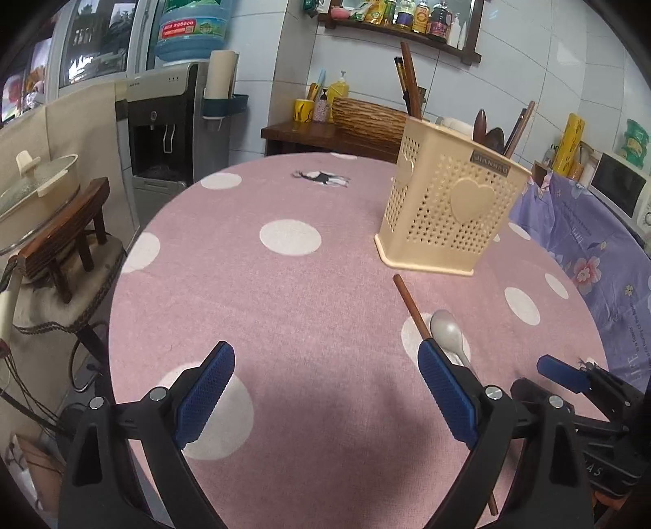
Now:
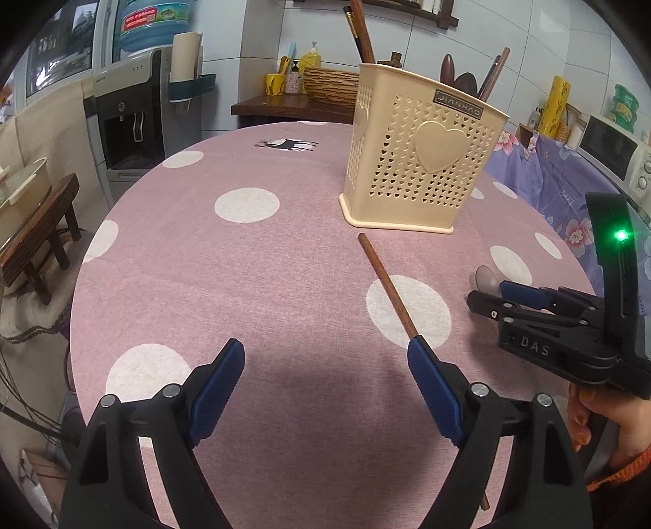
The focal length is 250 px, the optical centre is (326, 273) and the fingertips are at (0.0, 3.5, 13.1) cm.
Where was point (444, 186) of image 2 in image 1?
[469, 235]
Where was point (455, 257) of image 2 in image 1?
[475, 299]
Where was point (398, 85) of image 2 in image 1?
[443, 145]
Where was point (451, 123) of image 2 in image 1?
[482, 180]
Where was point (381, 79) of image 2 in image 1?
[429, 138]
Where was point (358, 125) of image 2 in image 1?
[400, 175]
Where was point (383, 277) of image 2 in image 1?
[415, 315]
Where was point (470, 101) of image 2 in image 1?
[500, 160]
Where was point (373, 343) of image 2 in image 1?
[407, 371]
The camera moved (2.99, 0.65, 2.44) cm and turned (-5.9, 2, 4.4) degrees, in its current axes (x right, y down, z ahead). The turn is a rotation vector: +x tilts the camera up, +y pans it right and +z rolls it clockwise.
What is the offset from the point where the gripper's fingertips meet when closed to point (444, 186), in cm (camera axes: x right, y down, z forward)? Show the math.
In image 1: (469, 235)
Lens distortion: too large to triangulate
Depth by eye ≈ 21.6 cm
Right of the camera ≈ 11.6 cm
Down from the camera ≈ -8.5 cm
From the fingertips = (right, down, depth) - fingertips = (11.6, -8.5, 21.6) - (0.0, 3.5, 13.1) = (11.6, -12.0, 8.5) cm
Between the fingers? no
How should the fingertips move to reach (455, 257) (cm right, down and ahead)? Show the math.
In image 1: (475, 299)
Lens distortion: too large to triangulate
Depth by eye ≈ 23.4 cm
Right of the camera ≈ 13.4 cm
Down from the camera ≈ -1.6 cm
From the fingertips = (right, down, depth) - fingertips = (13.4, -1.6, 23.4) - (0.0, 3.5, 13.1) = (13.4, -5.1, 10.3) cm
Between the fingers? no
